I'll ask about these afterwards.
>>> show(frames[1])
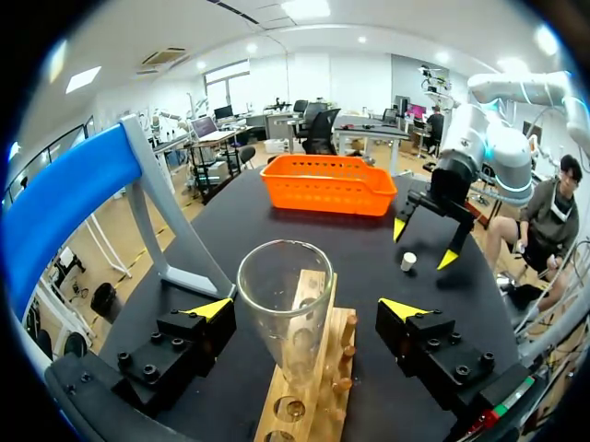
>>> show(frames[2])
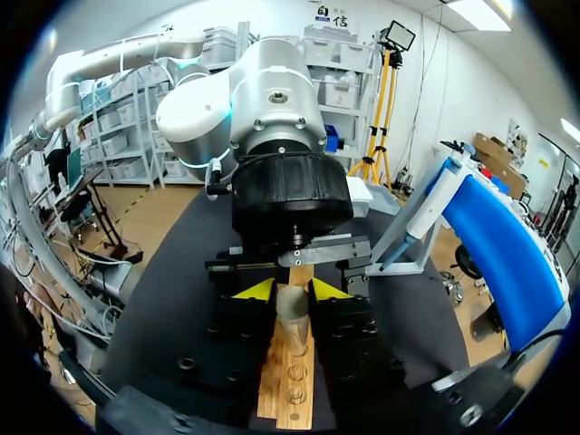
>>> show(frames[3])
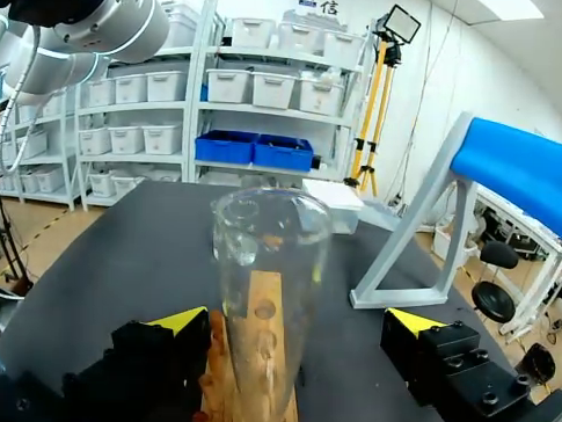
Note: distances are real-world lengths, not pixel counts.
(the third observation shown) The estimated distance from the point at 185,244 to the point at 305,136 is 198.8 cm.
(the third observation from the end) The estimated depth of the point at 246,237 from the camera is 37.5 cm.
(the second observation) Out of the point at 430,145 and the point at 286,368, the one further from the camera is the point at 430,145.
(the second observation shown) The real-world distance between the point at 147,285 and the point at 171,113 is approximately 34.1 cm.
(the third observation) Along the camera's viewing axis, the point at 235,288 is 6.7 cm out.
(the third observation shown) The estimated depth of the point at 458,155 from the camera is 19.9 cm.
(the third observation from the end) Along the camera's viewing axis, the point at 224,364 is 18.5 cm out.
